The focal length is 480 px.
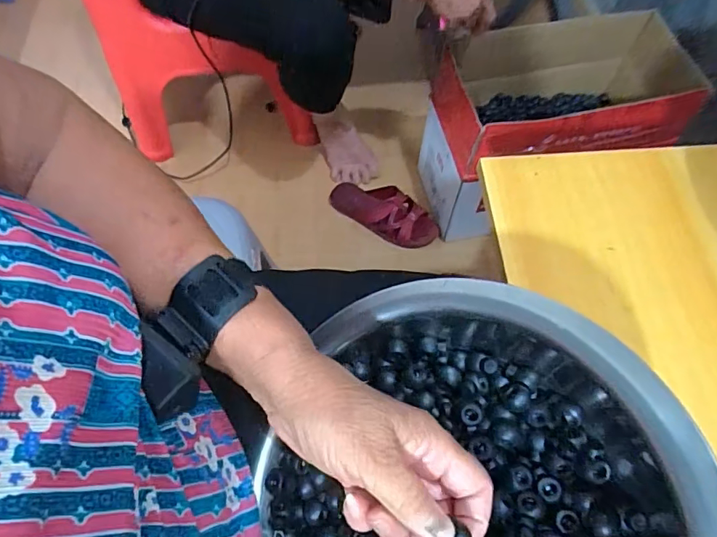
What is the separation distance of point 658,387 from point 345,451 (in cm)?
15.7

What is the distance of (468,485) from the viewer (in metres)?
0.260

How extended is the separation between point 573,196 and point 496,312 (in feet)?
0.629

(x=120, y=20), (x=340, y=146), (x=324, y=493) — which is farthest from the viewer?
(x=340, y=146)

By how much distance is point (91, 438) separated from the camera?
0.191 metres

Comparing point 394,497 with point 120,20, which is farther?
point 120,20

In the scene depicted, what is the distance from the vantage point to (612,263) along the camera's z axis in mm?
412

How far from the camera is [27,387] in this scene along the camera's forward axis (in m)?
0.164

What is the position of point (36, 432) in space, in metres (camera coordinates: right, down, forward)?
(-0.113, 0.058, 0.164)

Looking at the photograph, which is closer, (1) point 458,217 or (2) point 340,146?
(1) point 458,217

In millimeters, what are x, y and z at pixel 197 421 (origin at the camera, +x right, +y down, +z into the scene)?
(-95, 90, 278)

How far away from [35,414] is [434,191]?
0.912 metres

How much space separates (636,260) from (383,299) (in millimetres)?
225

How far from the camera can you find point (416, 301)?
334mm

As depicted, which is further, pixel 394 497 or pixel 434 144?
pixel 434 144

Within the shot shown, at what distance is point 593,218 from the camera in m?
0.427

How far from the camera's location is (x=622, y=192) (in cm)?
43.7

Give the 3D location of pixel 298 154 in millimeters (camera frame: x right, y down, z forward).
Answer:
(-137, -260, 1122)

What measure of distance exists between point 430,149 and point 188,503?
2.699 ft

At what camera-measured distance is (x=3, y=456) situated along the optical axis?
0.154m

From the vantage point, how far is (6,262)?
172mm

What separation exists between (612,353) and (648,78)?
0.930 metres

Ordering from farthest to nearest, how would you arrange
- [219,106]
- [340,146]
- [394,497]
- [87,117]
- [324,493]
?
[219,106]
[340,146]
[324,493]
[87,117]
[394,497]
